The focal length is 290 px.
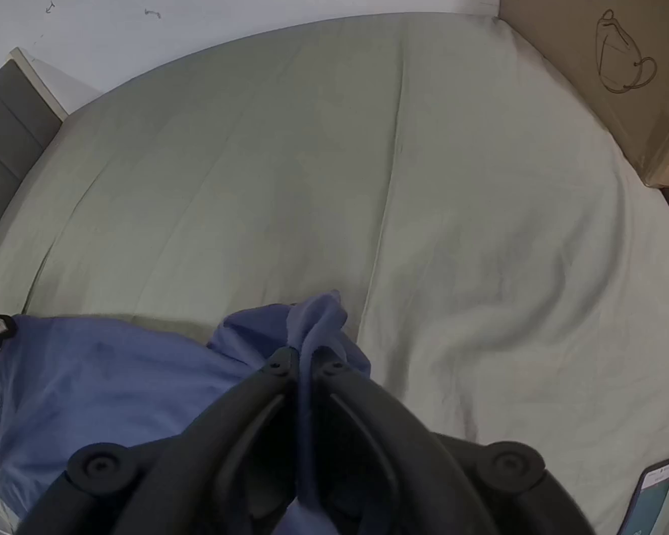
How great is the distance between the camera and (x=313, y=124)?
0.326 metres

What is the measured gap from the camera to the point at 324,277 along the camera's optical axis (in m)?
0.238

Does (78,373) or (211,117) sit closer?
(78,373)

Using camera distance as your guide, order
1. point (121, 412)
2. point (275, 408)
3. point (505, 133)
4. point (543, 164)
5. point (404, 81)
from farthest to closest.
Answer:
point (404, 81)
point (505, 133)
point (543, 164)
point (121, 412)
point (275, 408)

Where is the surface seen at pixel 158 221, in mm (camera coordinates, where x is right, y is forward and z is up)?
(-208, 293, 51)

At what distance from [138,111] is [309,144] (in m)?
0.455

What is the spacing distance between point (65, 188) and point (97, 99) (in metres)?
0.519

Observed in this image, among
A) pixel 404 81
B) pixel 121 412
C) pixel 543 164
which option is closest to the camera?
pixel 121 412

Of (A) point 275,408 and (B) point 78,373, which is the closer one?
(A) point 275,408

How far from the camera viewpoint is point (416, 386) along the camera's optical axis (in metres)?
0.193

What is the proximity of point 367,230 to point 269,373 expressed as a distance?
182 millimetres

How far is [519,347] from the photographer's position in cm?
19.2

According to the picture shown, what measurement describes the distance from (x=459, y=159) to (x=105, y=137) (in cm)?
66.6

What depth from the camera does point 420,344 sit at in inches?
8.09

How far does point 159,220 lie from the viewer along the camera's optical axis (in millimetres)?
293

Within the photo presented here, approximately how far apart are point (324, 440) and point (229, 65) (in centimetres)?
63.9

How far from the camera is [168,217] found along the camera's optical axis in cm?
29.3

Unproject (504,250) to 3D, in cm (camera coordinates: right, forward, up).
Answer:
(15.0, 22.6, 1.1)

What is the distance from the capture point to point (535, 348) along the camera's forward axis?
189 millimetres

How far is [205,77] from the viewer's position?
0.459 metres

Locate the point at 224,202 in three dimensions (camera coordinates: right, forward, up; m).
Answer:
(-0.119, 0.289, 0.070)

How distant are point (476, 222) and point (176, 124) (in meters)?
0.461

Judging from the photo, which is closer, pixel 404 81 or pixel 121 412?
pixel 121 412
